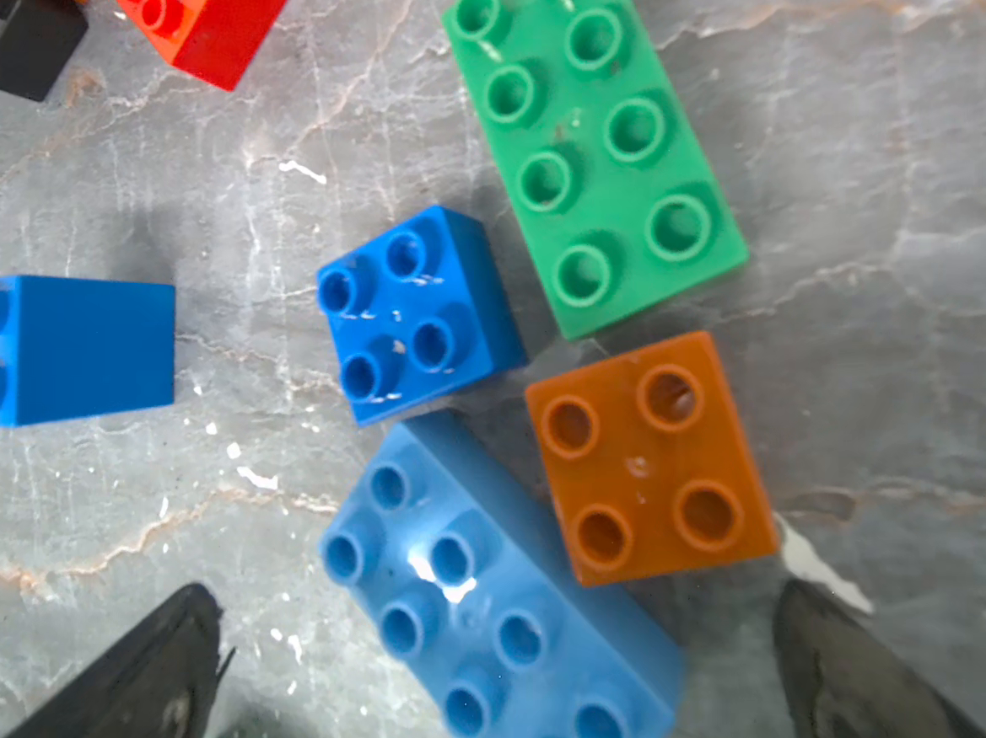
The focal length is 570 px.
lateral move to align with the small blue square brick at pixel (410, 296):
left by 18 millimeters
planar fingertip move to the orange square brick at pixel (663, 504):
right by 25 millimeters / up by 21 millimeters
vertical aim offset for the small blue square brick at pixel (410, 296), gripper frame:
up by 37 millimeters
